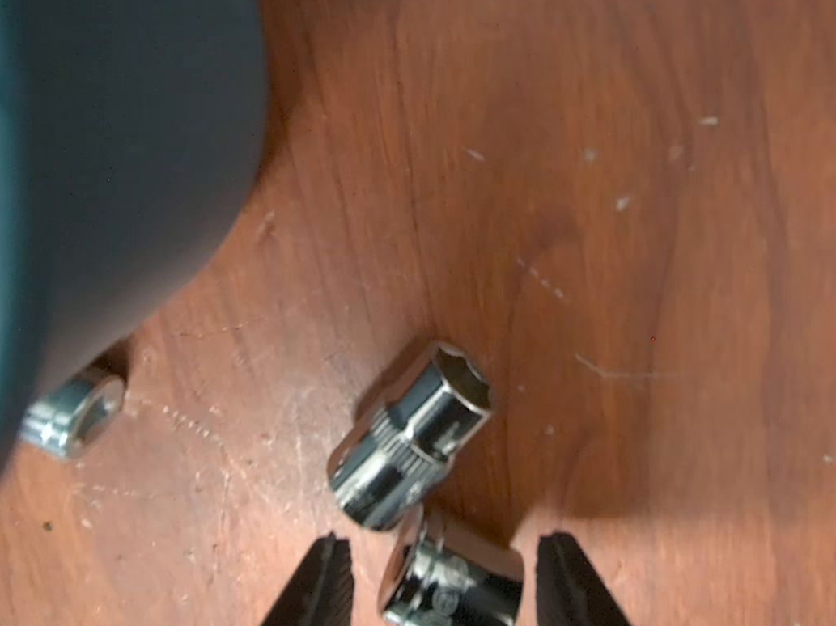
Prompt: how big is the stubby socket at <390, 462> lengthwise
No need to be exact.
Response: about 0.03 m

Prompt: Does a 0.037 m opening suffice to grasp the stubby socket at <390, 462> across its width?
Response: yep

